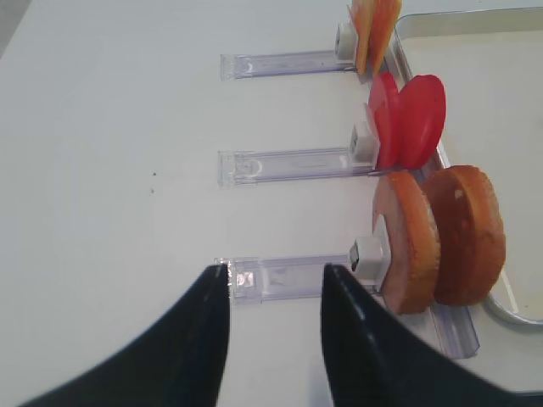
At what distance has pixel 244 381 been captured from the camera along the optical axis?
0.29m

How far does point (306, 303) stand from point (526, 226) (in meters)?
0.20

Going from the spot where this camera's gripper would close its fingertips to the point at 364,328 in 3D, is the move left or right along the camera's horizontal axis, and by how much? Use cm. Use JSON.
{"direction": "right", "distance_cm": 1.7}

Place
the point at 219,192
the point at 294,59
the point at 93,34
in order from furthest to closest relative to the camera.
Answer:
the point at 93,34 → the point at 294,59 → the point at 219,192

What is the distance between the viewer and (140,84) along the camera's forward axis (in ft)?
1.58

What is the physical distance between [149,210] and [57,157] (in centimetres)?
12.4

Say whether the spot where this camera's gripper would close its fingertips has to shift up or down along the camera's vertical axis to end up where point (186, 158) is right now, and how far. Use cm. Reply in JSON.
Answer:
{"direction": "up", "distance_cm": 5.3}

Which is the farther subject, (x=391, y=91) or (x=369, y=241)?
(x=391, y=91)

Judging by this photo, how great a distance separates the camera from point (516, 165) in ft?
1.27

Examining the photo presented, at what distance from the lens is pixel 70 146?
1.408 feet

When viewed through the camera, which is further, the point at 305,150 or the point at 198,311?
the point at 305,150

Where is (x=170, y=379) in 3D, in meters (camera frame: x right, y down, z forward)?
(-0.016, 0.030, 0.064)

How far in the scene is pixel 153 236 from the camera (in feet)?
1.19

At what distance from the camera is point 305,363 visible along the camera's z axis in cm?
29.8

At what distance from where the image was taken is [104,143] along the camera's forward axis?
16.89 inches

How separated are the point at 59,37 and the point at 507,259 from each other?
1.857ft

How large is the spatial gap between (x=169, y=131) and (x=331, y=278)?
0.36 meters

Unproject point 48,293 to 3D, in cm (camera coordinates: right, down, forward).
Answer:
(-18.0, 8.8, 33.7)

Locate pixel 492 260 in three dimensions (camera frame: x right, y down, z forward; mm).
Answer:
(128, 44, 244)

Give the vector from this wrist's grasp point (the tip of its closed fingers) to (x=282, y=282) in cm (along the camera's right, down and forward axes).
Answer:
(0.7, 5.1, 21.1)

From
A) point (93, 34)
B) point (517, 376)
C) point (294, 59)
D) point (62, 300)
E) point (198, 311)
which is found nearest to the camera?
point (198, 311)

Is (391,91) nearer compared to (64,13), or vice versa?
(391,91)

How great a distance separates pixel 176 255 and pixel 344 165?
175 mm

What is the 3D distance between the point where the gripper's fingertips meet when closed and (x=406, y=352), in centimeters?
5.2

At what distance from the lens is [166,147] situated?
42.1 centimetres

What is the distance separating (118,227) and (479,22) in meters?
0.47

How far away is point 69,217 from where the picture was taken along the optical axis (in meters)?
0.38
